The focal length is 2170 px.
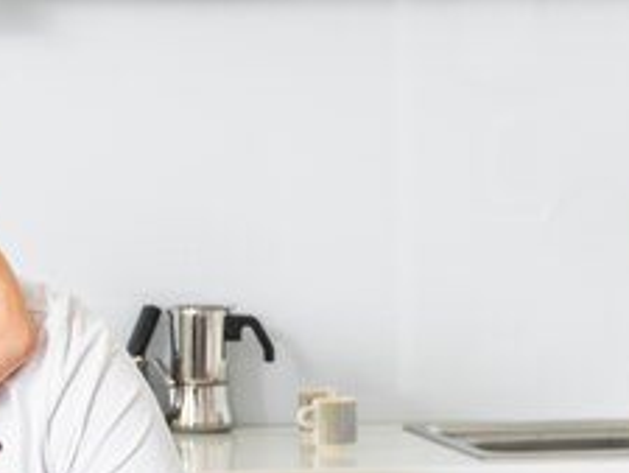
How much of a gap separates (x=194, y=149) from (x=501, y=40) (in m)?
0.53

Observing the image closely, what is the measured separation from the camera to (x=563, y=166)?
358cm

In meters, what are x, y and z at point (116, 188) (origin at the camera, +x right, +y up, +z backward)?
(-0.32, 0.08, -3.46)

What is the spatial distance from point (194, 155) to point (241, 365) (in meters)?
0.34

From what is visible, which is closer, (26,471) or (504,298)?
(26,471)

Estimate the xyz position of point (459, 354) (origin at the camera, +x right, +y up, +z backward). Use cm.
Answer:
(23, -19, -355)

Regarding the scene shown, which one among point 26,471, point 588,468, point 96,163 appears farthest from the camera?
point 96,163

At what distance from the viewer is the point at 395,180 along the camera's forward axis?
11.6 ft

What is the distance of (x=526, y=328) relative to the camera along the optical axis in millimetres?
3569

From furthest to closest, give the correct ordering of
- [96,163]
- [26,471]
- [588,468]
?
[96,163] → [588,468] → [26,471]

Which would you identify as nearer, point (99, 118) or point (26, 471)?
point (26, 471)

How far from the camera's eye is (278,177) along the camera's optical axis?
3507mm

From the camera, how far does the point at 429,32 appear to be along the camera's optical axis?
355 centimetres

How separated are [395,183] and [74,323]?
151 cm

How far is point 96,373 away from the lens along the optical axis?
205 centimetres

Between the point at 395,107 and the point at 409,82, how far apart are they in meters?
0.05

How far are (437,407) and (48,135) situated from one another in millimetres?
766

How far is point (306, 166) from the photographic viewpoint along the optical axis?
3.51 meters

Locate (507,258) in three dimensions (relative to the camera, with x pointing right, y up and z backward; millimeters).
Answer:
(311, -37, -3568)

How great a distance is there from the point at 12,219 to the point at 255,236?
391 millimetres

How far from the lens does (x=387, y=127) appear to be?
354 centimetres

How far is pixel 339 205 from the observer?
11.6 feet

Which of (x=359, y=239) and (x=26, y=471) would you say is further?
(x=359, y=239)
